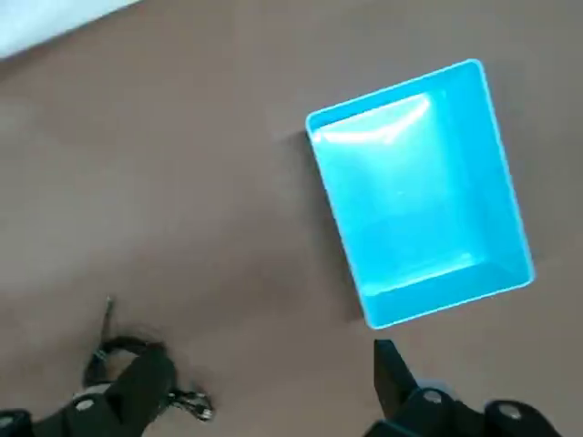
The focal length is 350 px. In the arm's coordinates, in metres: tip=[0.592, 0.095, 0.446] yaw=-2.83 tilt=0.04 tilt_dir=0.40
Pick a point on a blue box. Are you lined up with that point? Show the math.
Blue box: at (437, 304)
Where the gripper would land: (300, 221)
Error right in the image ≈ 0.206 m
Error up in the image ≈ -0.117 m
Image right, in the arm's axes = (cos(yaw), sin(yaw)) = (cos(-2.83), sin(-2.83)) = (-0.952, -0.307)
Image up, in the arm's axes = (-sin(yaw), cos(yaw)) = (0.307, -0.952)
Move = error right × image right + error up × image up = 0.206 × (-0.952, -0.307) + (-0.117) × (0.307, -0.952) = (-0.232, 0.048) m
New position = tip + move = (0.592, 0.095) + (-0.232, 0.048) = (0.360, 0.143) m
Length of the move = √((-0.232)² + 0.048²) = 0.237 m
Lined up (within 0.02 m)? 0.237 ≥ 0.02, so no
